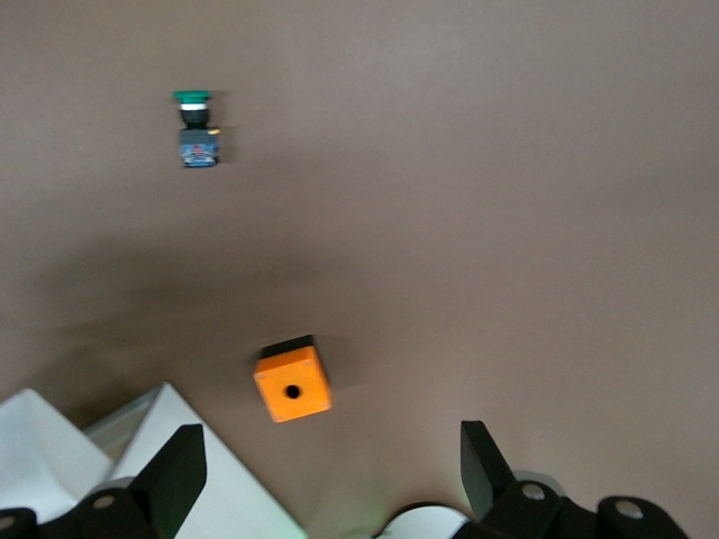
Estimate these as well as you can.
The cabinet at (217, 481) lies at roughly 571 millimetres from the camera.
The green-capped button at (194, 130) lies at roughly 455 millimetres from the camera.
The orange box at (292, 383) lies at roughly 529 millimetres from the camera.
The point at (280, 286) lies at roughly 551 millimetres from the camera.
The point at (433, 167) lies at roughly 509 millimetres from the camera.
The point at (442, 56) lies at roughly 468 millimetres from the camera.
